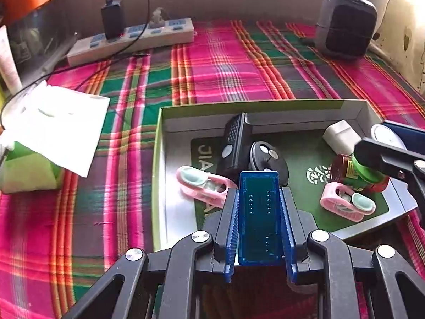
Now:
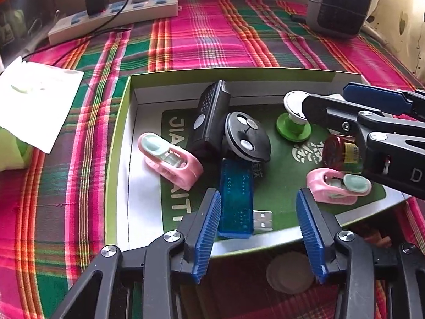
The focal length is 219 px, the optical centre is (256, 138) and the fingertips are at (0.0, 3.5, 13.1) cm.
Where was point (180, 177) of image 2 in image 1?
[221, 200]
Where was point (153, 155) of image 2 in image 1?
[194, 185]
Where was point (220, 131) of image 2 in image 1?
[246, 159]
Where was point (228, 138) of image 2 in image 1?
[253, 165]
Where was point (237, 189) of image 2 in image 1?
[263, 209]
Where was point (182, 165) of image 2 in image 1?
[220, 190]
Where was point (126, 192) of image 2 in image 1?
[164, 212]
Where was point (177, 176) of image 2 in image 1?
[219, 199]
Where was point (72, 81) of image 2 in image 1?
[99, 107]
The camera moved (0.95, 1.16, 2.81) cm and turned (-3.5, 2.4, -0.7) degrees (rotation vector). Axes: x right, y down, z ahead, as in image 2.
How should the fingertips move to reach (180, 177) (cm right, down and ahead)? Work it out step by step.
Same point in image 1: (221, 200)
Lens distortion: too large to triangulate
Estimated depth ≈ 13.2 cm
Right of the camera ≈ -4.9 cm
Down from the camera ≈ 2.5 cm
Offset = (right, down, depth) - fingertips = (-4.9, 2.5, 13.2) - (0.0, 3.5, 13.1) = (-4.9, -1.0, 0.1) cm
If I closed now, would that point be between the fingertips? maybe
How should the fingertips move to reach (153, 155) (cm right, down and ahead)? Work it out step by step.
Same point in image 1: (194, 185)
Lens distortion: too large to triangulate
Estimated depth ≈ 13.6 cm
Right of the camera ≈ -7.0 cm
Down from the camera ≈ 1.2 cm
Offset = (right, down, depth) - fingertips = (-7.0, 1.2, 13.6) - (0.0, 3.5, 13.1) = (-7.0, -2.3, 0.5) cm
If I closed now, would that point be between the fingertips? no
